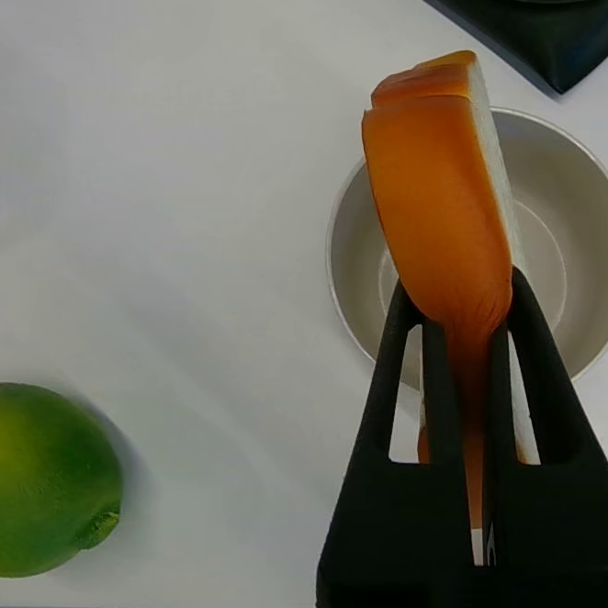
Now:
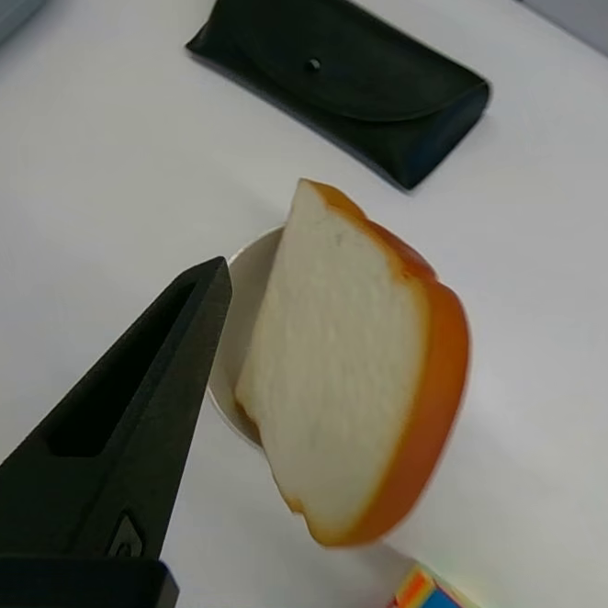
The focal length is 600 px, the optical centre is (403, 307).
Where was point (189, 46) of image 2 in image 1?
out of view
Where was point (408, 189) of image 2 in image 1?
[559, 93]
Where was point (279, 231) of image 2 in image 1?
hidden
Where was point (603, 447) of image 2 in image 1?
out of view
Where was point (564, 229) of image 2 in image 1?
out of view
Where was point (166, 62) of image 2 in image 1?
out of view
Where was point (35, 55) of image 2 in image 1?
out of view
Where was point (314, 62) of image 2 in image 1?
out of view
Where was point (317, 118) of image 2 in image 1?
out of view
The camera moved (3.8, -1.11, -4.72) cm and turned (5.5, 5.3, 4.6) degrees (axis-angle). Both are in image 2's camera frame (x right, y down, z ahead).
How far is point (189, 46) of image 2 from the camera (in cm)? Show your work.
Match in image 1: out of view, so can't triangulate
Depth ≈ 37.0 cm
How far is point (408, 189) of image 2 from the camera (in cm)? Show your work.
Match in image 1: (559, 93)
Lens distortion: small
With the camera's turn undone = (559, 93) rotated by (-5.5, -5.3, -4.6) degrees = (483, 150)
Parallax in x = 483 - 408 = 75 px
Pixels from centre = 483 - 403 = 80 px
Depth = (focal length × move right - pixels from centre × move ahead) / parallax = (600 × 3.8 - 80 × (-4.72)) / 75 = (2280 - (-377.6)) / 75 = 2657.6 / 75 = 35.4 cm
